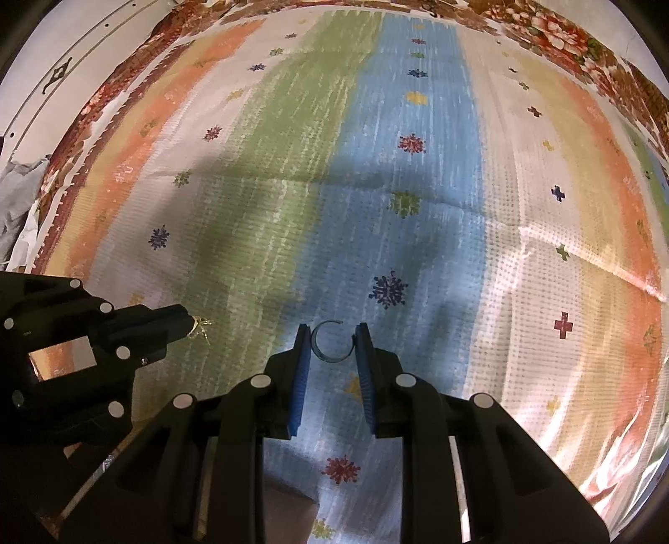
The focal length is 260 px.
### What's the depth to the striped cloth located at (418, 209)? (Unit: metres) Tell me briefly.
Roughly 0.163 m.

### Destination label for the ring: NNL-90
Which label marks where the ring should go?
NNL-90

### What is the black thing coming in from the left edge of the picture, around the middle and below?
It is a black jointed mechanical arm or gripper with round silver-coloured fasteners.

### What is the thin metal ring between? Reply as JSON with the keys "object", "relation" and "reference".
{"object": "thin metal ring", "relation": "between", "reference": "blue gripper fingertips"}

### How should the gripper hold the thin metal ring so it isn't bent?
Gently, with a light squeeze

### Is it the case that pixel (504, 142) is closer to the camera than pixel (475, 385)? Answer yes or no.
no

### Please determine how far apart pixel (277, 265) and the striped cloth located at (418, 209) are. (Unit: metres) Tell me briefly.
0.101 m or so.

